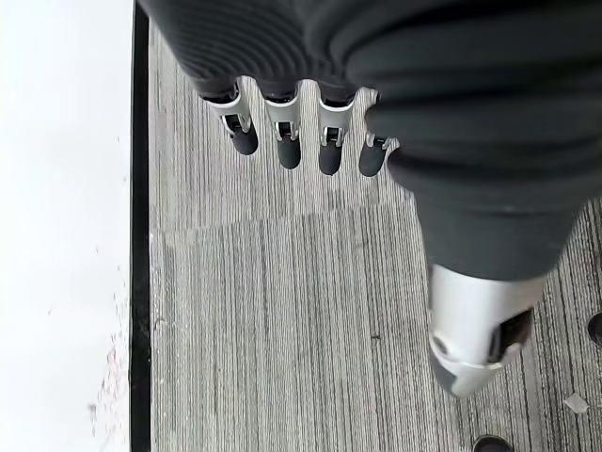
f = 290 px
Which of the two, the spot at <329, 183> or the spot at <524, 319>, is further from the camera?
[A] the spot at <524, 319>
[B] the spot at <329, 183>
[B]
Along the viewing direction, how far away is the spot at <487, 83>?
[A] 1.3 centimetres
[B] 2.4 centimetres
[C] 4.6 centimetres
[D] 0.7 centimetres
[C]
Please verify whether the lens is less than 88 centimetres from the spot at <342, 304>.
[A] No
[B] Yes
[B]
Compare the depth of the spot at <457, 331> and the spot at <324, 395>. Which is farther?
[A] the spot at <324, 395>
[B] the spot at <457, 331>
[A]
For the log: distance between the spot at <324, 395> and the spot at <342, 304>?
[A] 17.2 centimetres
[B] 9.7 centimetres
[A]
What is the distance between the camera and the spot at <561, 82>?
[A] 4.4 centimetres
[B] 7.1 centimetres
[A]
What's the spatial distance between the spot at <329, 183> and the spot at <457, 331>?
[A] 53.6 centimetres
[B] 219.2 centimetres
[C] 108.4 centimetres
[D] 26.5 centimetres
[A]
